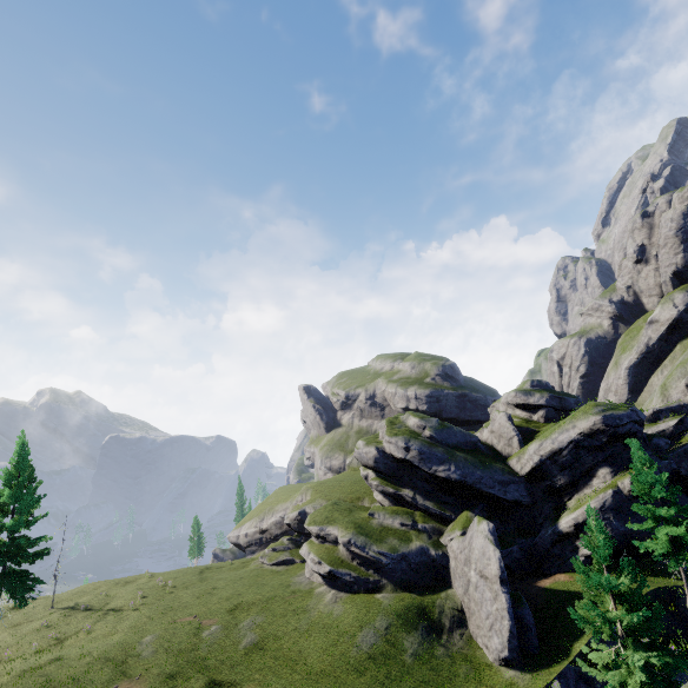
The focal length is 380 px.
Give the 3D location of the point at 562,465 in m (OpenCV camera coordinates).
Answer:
(19.88, 11.15, 33.76)

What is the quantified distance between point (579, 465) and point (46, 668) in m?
43.3

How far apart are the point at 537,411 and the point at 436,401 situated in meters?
20.2

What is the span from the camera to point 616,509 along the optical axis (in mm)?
30073

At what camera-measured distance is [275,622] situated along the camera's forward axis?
3166 centimetres

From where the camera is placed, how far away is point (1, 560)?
2504 centimetres

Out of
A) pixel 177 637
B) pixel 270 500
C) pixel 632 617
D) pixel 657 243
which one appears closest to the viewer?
pixel 632 617

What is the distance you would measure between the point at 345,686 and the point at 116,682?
594 inches

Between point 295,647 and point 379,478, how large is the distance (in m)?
17.6

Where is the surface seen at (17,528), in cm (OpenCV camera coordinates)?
(-2206, 1252, 2630)

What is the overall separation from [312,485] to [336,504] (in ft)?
37.1

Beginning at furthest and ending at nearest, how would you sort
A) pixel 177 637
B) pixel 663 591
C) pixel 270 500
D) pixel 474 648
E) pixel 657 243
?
pixel 657 243, pixel 270 500, pixel 663 591, pixel 177 637, pixel 474 648

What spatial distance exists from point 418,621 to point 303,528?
2074 cm

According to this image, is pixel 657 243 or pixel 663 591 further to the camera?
pixel 657 243

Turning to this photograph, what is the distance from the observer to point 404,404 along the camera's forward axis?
65.1 metres

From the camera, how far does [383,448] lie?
42.5m

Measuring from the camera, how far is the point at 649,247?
69.3 m

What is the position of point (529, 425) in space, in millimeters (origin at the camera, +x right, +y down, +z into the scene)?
(21040, 9354, 42117)

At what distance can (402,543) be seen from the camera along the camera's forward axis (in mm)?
35516

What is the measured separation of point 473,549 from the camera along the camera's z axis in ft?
101

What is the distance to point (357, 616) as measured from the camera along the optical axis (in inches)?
1197

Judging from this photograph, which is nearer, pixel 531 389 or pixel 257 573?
pixel 257 573

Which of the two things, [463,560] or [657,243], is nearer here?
[463,560]
